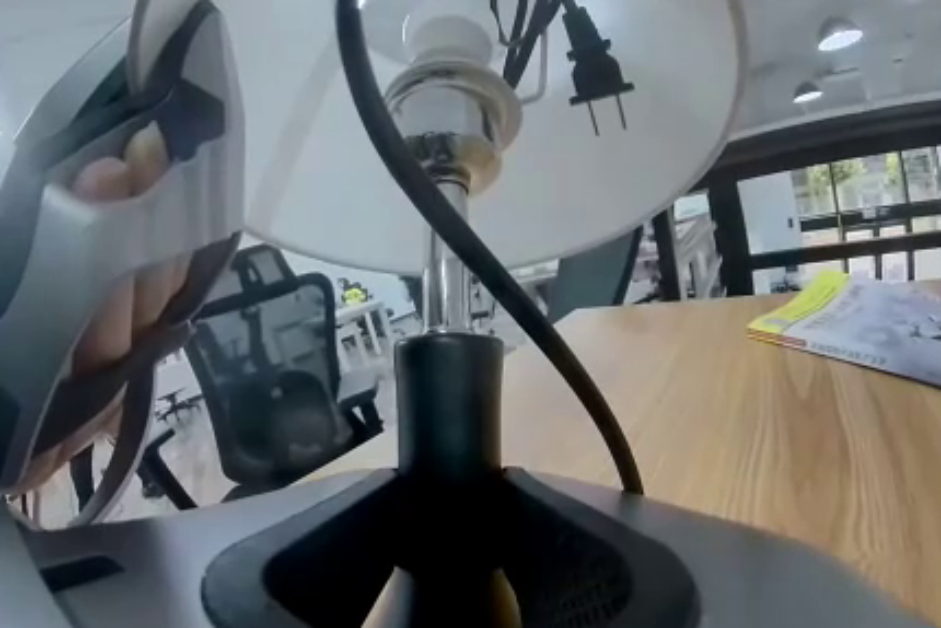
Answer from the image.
| length of the black stem | 4.6 cm |
| the black stem width | 3.1 cm |
